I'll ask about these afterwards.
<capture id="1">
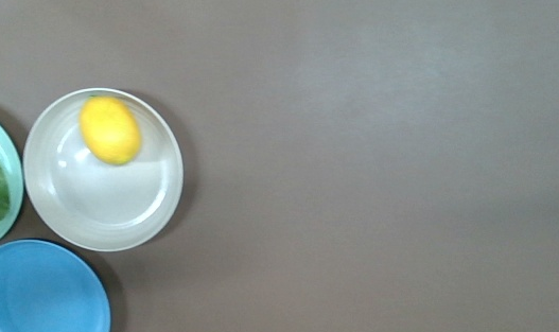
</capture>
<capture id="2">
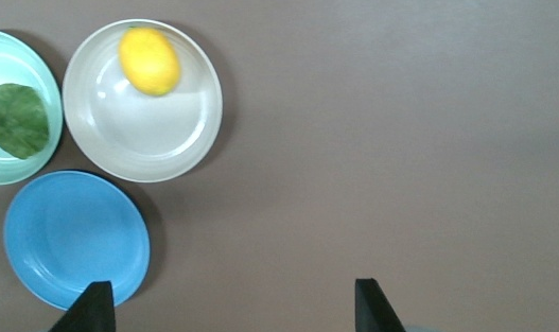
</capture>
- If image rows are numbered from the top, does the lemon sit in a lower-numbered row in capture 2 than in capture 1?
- yes
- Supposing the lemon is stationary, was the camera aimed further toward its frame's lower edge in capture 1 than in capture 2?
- no
